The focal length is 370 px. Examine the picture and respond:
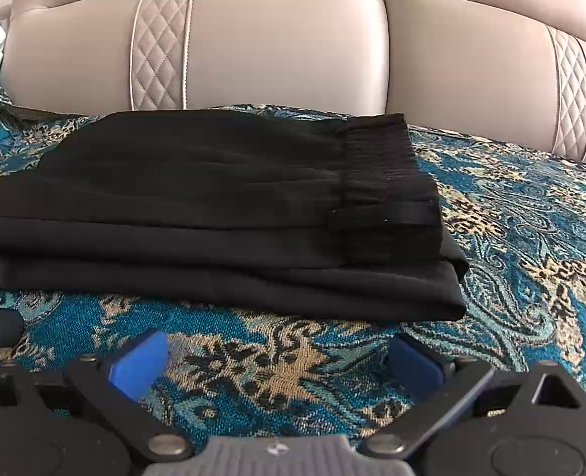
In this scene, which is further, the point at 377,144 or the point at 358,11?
the point at 358,11

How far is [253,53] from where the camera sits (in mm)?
474

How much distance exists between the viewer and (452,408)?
0.066 m

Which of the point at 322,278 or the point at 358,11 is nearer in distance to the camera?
the point at 322,278

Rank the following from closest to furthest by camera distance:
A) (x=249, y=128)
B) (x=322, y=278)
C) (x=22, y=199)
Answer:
(x=322, y=278)
(x=22, y=199)
(x=249, y=128)

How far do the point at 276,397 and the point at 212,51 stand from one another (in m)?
0.473

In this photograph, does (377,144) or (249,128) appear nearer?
(377,144)

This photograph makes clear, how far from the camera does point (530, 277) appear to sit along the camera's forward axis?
0.195 meters

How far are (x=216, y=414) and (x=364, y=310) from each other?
0.078m

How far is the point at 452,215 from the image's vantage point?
0.250 meters

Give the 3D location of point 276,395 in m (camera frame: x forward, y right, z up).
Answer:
(0.136, -0.006, -0.061)

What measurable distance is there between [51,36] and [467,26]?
67.2 centimetres

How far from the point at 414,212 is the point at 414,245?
0.015 m

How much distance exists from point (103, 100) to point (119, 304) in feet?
1.455

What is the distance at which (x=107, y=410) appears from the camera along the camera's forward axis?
0.062 m

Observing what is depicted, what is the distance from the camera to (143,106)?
0.489 m

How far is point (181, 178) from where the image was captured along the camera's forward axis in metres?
0.210

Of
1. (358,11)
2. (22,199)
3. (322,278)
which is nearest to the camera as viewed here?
(322,278)

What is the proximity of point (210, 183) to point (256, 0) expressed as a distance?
1.326 ft

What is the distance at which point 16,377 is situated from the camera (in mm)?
66

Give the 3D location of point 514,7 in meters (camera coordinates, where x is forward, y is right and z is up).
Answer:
(0.468, 0.382, 0.394)

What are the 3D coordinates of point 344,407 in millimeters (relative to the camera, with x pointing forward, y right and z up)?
(133, 20, -65)

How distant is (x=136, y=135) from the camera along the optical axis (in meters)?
0.295
